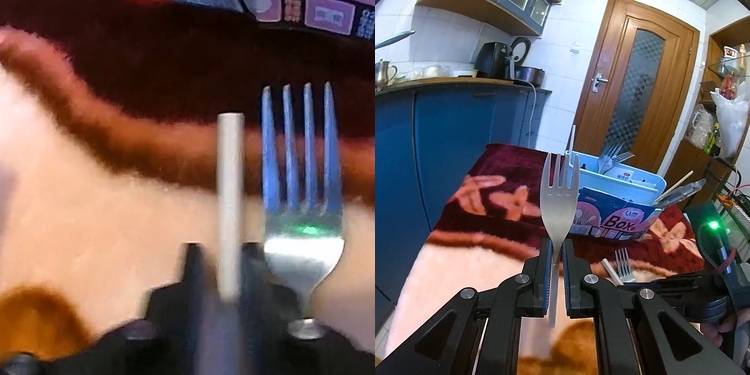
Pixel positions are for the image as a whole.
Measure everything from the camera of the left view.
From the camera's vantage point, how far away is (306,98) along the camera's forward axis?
12.4 centimetres

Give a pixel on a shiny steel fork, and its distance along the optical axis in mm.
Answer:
(304, 248), 118 mm

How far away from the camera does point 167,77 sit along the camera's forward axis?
0.522 feet

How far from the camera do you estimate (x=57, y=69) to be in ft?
0.611

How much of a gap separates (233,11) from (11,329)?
169 millimetres

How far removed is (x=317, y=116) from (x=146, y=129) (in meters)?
0.067

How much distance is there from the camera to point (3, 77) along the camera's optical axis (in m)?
0.204

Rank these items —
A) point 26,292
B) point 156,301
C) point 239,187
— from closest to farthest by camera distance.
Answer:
point 156,301 → point 239,187 → point 26,292

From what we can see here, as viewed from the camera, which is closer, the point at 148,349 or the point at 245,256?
the point at 148,349

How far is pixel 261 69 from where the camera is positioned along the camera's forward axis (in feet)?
0.476

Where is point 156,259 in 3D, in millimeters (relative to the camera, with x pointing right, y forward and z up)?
(-11, 136, -25)

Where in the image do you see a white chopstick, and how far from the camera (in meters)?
[230,197], 0.129 meters

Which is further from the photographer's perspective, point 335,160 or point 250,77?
point 250,77

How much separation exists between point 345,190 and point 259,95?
0.048m

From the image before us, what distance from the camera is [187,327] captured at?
8.7 cm

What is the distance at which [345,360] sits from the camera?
0.229 feet

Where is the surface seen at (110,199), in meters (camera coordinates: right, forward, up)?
(-0.030, 0.151, -0.005)

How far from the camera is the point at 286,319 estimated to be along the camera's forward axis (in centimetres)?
8.7

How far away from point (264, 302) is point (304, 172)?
0.163 feet
